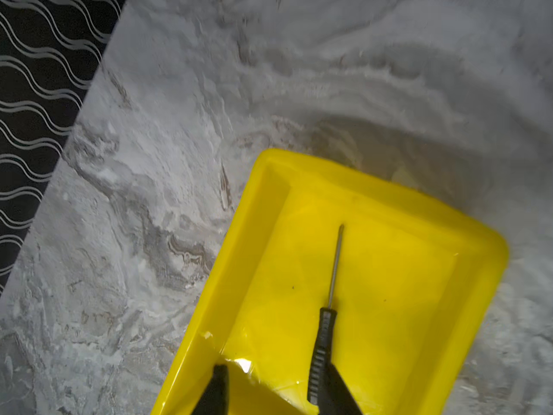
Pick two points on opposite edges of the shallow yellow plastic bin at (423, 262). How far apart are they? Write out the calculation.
True span ≈ 18.1 cm
Edges: (205, 287), (450, 389)
Span in the image = √((450 − 205)² + (389 − 287)²) = 265 px
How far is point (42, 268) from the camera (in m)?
0.42
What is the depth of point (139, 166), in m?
0.39
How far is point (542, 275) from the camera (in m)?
0.23
